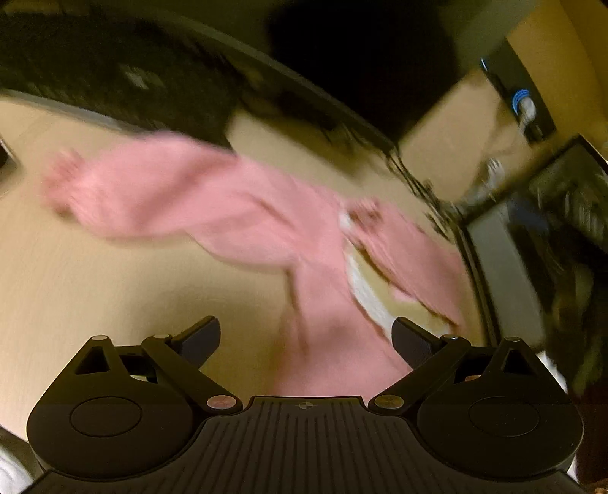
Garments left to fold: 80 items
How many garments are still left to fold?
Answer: 80 items
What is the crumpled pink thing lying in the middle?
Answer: A piece of clothing
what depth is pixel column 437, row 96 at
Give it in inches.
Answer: 10.4 inches
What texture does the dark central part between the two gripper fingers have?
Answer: Vertical ridges
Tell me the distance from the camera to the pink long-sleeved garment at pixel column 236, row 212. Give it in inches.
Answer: 11.1 inches
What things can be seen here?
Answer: A pink garment on a pale tabletop, dark screens, cables and a black two-fingered gripper.
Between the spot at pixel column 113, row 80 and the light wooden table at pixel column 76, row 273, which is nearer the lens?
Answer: the light wooden table
